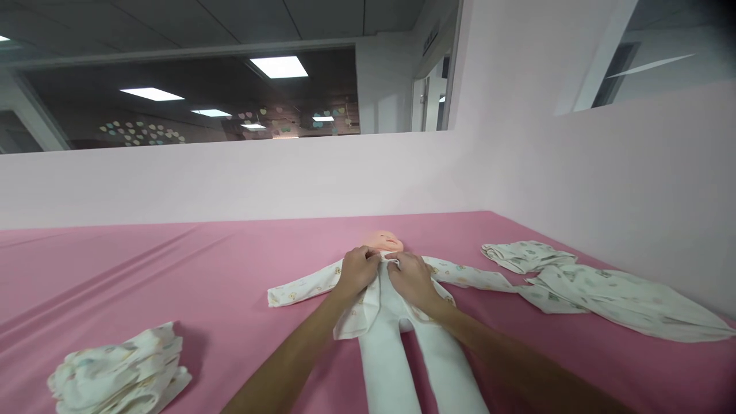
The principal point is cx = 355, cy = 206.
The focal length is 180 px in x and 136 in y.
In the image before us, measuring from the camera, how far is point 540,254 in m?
0.48

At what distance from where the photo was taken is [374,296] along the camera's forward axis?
305 millimetres

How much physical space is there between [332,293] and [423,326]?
0.15m

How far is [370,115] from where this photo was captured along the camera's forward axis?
192.2cm

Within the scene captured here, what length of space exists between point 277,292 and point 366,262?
9.50 inches

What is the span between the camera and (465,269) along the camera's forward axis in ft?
1.37

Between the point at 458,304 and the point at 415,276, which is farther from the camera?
the point at 458,304

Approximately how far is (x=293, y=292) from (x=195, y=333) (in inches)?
7.46

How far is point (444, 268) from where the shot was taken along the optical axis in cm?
40.5

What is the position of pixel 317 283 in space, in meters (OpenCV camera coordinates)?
(-0.083, 0.224, 0.400)

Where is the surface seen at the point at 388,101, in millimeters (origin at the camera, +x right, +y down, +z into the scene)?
(324, -1391, 1824)

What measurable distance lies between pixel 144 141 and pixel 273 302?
3.71m

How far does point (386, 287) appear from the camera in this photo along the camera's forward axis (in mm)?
333

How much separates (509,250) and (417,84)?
2021 millimetres

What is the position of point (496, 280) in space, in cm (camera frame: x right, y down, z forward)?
(31.9, 22.3, 41.5)

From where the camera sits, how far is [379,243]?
458 millimetres

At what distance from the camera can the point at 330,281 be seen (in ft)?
1.33

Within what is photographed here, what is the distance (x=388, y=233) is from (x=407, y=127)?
6.300ft

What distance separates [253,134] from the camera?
2156 mm
